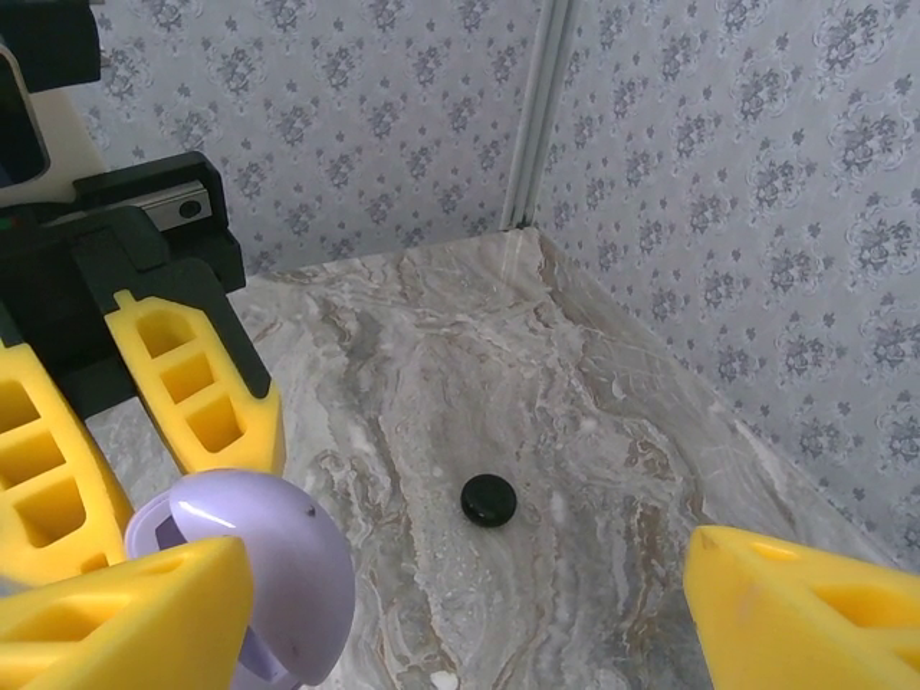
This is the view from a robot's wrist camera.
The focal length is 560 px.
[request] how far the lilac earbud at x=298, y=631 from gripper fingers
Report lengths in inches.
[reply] Roughly 1.5 in
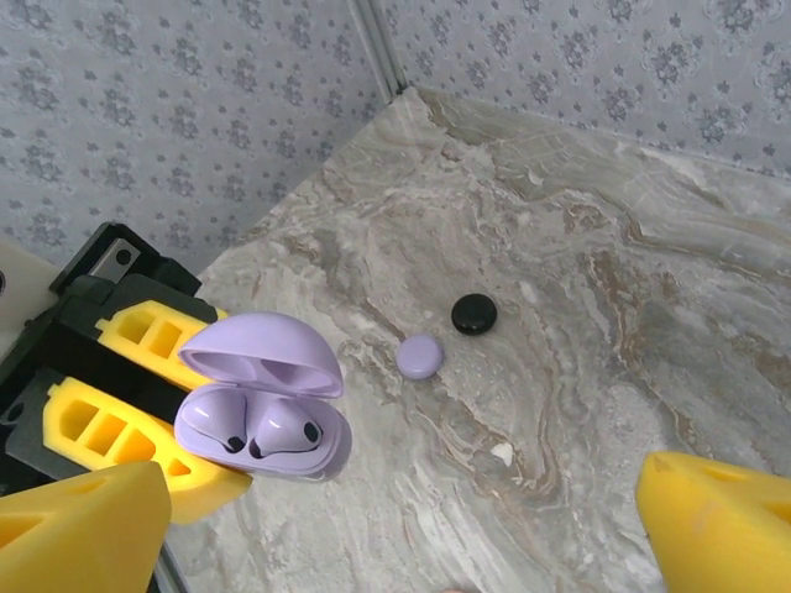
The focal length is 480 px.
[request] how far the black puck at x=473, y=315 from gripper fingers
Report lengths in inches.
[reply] Roughly 16.9 in
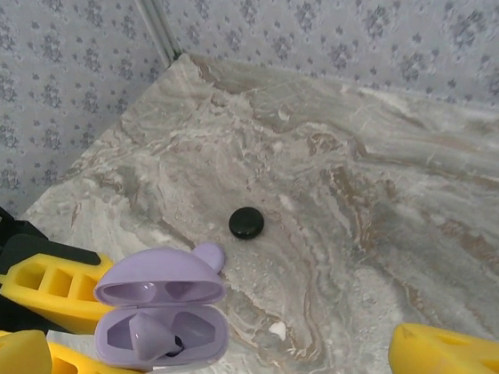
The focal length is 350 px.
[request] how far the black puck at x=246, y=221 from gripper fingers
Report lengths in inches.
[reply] Roughly 15.3 in
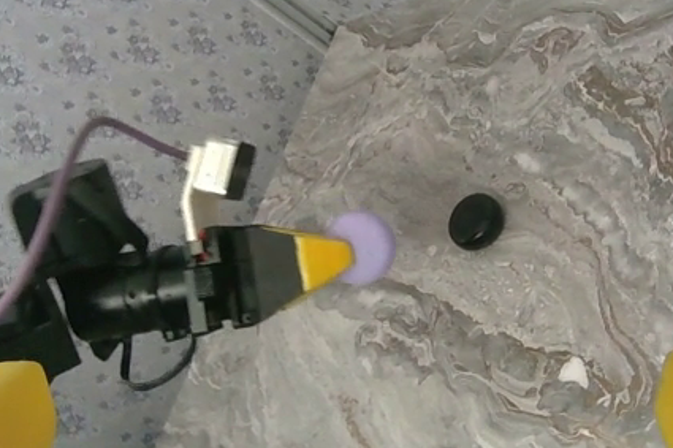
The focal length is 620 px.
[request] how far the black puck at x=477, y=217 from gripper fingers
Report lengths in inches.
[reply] Roughly 16.7 in
